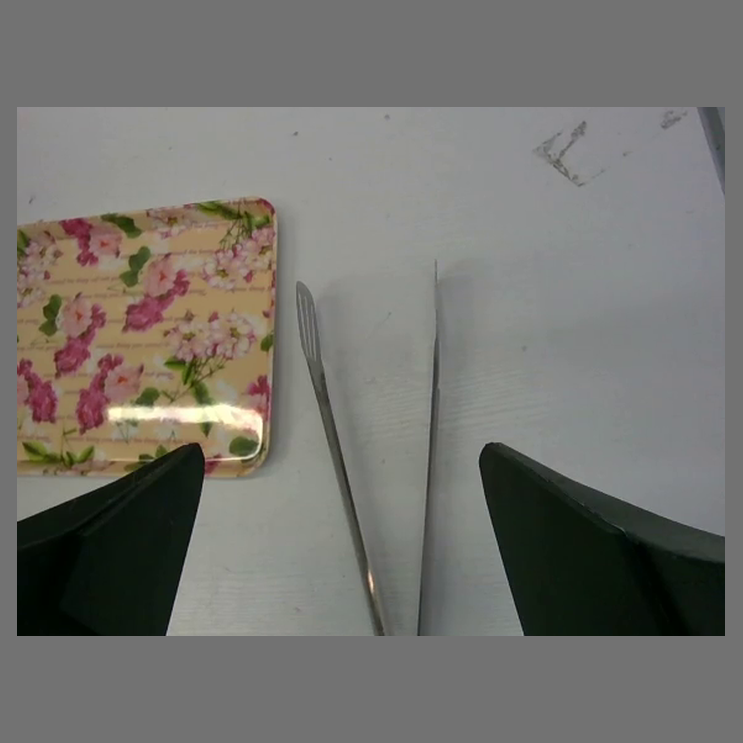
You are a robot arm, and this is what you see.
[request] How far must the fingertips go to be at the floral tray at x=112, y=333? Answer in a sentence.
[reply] The floral tray at x=112, y=333 is 30.7 cm away.
